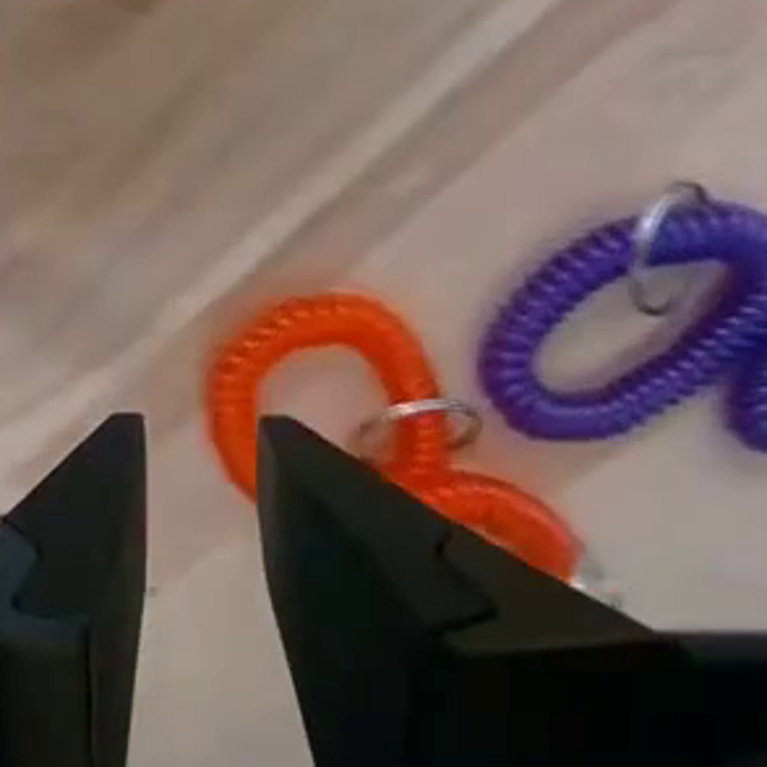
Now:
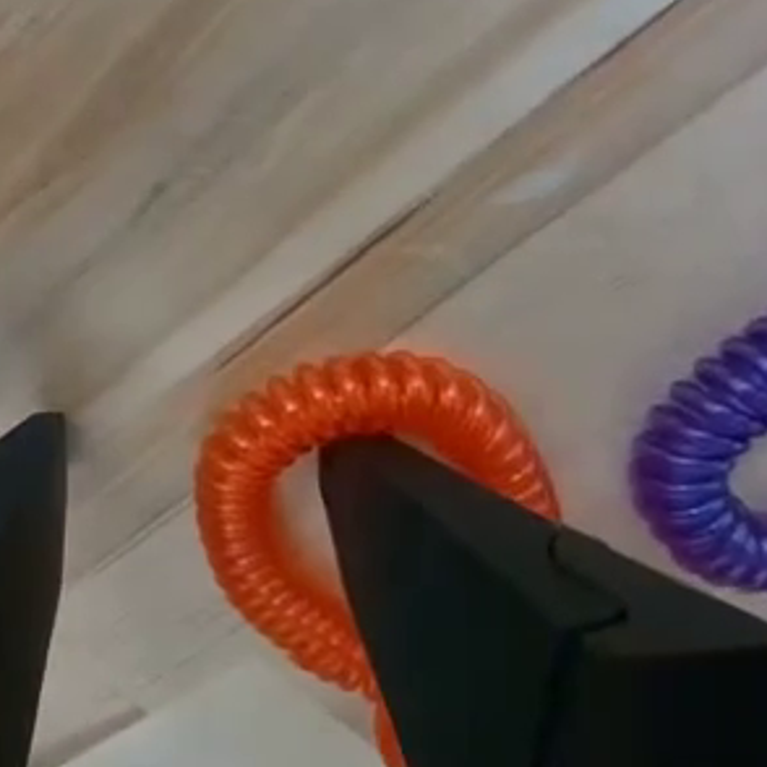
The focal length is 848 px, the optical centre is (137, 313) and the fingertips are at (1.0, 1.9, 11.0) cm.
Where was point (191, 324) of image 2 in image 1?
[196, 285]
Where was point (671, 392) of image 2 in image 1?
[497, 312]
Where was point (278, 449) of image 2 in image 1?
[260, 363]
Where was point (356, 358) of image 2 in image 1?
[305, 296]
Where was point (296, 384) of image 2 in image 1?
[269, 318]
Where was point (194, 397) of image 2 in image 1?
[198, 335]
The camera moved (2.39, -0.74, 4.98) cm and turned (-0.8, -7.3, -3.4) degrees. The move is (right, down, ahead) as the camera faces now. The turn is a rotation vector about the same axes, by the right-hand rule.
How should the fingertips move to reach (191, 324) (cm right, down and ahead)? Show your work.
Same point in image 1: (196, 285)
Lens distortion: small
With the camera's turn undone = (196, 285) rotated by (0.8, 7.3, 3.4) degrees = (308, 279)
Shift in x = 308 - 191 = 117 px
Pixels from centre = 308 - 137 = 171 px
Depth = (focal length * move right - pixels from centre * move ahead) / shift = (848 * 2.39 - 171 * 4.98) / 117 = (2026.72 - 851.58) / 117 = 1175.14 / 117 = 10.0 cm
Right of the camera = (x - centre x) * depth / focal length = (191 - 137) * 10.0 / 848 = 0.6 cm
Down from the camera = (y - centre y) * depth / focal length = (324 - 313) * 10.0 / 848 = 0.1 cm
Offset = (right, down, depth) - fingertips = (0.6, 0.1, 10.0) - (1.0, 1.9, 11.0) = (-0.4, -1.8, -1.0) cm
Would the fingertips close on that exact spot? no
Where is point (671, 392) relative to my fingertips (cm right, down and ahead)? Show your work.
Same point in image 1: (497, 312)
Lens distortion: small
With the camera's turn undone = (497, 312) rotated by (0.8, 7.3, 3.4) degrees = (632, 326)
Shift in y = 326 - 392 = -66 px
Pixels from centre = 326 - 313 = 13 px
Depth = (focal length * move down - pixels from centre * move ahead) / shift = (848 * (-0.74) - 13 * 4.98) / (-66) = (-627.52 - 64.74) / (-66) = -692.26 / (-66) = 10.5 cm
Right of the camera = (x - centre x) * depth / focal length = (671 - 137) * 10.5 / 848 = 6.6 cm
Down from the camera = (y - centre y) * depth / focal length = (392 - 313) * 10.5 / 848 = 1.0 cm
Offset = (right, down, depth) - fingertips = (6.6, 1.0, 10.5) - (1.0, 1.9, 11.0) = (5.6, -0.9, -0.5) cm
Would the fingertips close on that exact spot? no
